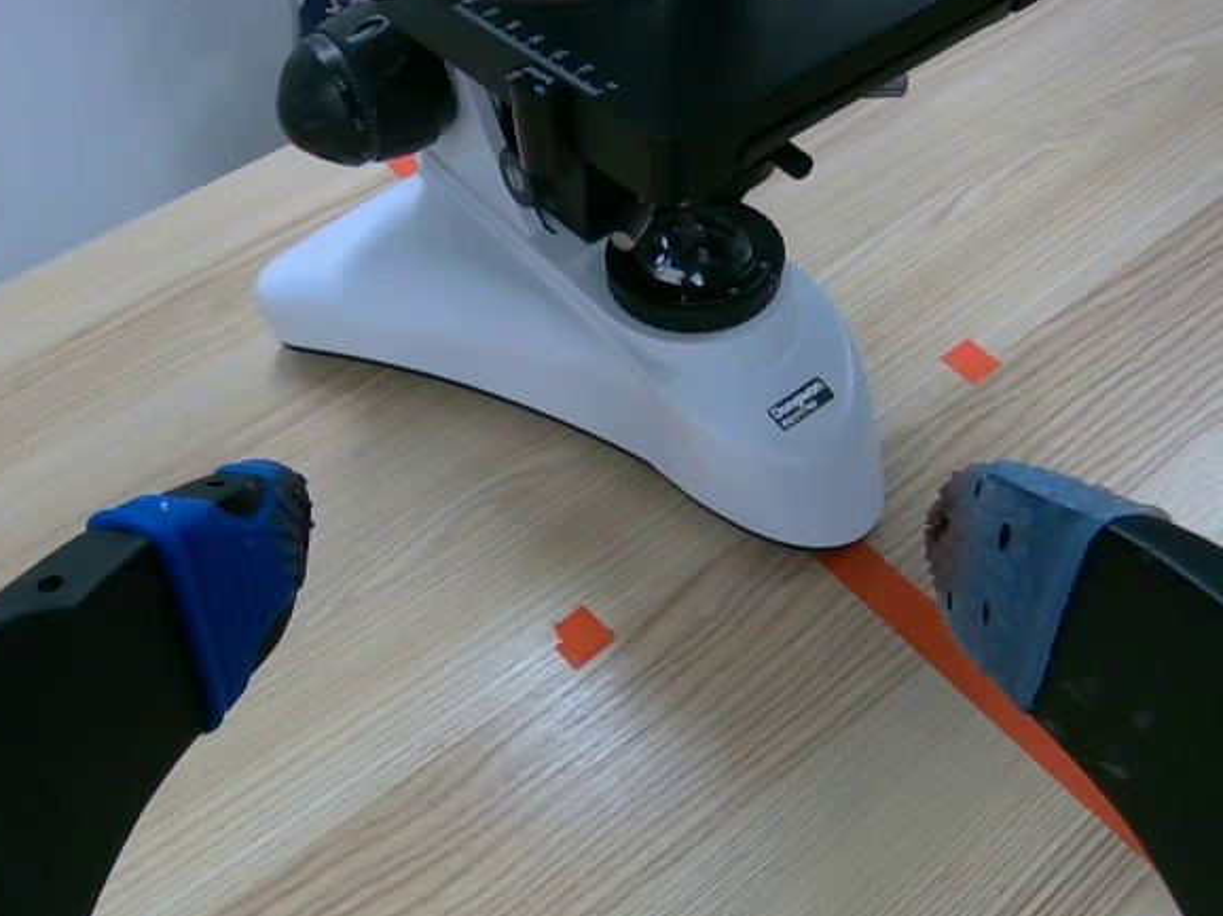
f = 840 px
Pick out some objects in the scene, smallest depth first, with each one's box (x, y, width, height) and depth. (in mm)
- orange tape piece: [819, 544, 328, 315]; 307 mm
- orange tape piece: [554, 607, 62, 64]; 313 mm
- orange tape piece: [942, 341, 59, 44]; 367 mm

